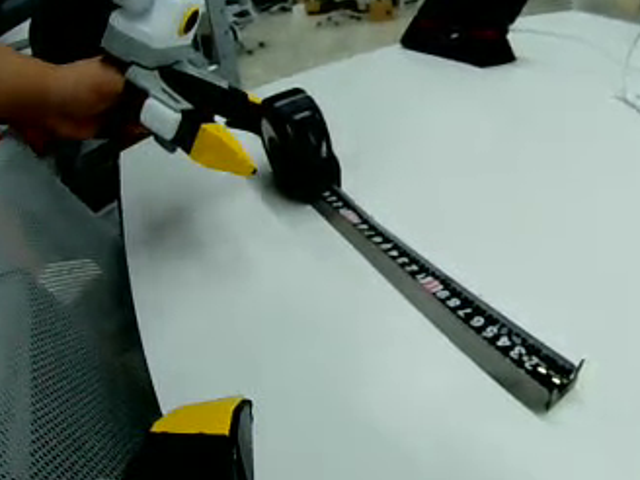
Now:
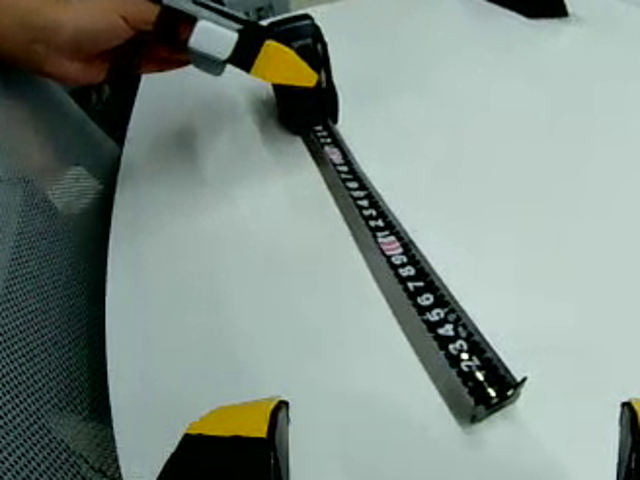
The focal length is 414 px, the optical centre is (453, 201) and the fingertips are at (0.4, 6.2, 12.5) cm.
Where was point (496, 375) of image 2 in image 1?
[556, 366]
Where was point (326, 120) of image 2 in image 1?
[332, 185]
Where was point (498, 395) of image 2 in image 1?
[562, 381]
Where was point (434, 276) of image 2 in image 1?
[478, 301]
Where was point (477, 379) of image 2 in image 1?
[541, 373]
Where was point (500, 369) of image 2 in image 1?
[558, 360]
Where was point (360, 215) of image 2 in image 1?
[394, 264]
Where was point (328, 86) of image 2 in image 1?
[329, 155]
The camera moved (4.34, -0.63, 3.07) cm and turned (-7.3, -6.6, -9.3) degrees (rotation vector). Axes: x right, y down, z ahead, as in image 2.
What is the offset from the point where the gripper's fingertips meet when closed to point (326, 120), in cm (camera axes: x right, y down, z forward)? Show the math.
Match in image 1: (332, 185)
Lens distortion: small
With the camera's turn undone = (332, 185) rotated by (7.3, 6.6, 9.3) degrees = (389, 117)
Parallax in x = 389 - 326 = 63 px
Pixels from centre = 389 - 453 = -64 px
Depth = (focal length * move right - pixels from centre * move ahead) / parallax = (414 * 4.34 - (-64) * 3.07) / 63 = (1796.76 - (-196.48)) / 63 = 1993.24 / 63 = 31.6 cm
Right of the camera: about -10.2 cm
Down from the camera: about -6.5 cm
Offset = (right, down, depth) - fingertips = (-10.2, -6.5, 31.6) - (0.4, 6.2, 12.5) = (-10.6, -12.7, 19.1) cm
Between the fingers? no
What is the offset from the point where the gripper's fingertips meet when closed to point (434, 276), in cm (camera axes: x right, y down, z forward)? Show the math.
Match in image 1: (478, 301)
Lens distortion: small
With the camera's turn undone = (478, 301) rotated by (7.3, 6.6, 9.3) degrees = (513, 254)
Parallax in x = 513 - 434 = 79 px
Pixels from centre = 513 - 453 = 60 px
Depth = (focal length * move right - pixels from centre * move ahead) / parallax = (414 * 4.34 - 60 * 3.07) / 79 = (1796.76 - 184.2) / 79 = 1612.56 / 79 = 20.4 cm
Right of the camera = (x - centre x) * depth / focal length = (434 - 453) * 20.4 / 414 = -0.9 cm
Down from the camera = (y - centre y) * depth / focal length = (276 - 201) * 20.4 / 414 = 3.7 cm
Offset = (right, down, depth) - fingertips = (-0.9, 3.7, 20.4) - (0.4, 6.2, 12.5) = (-1.3, -2.5, 7.9) cm
Between the fingers? no
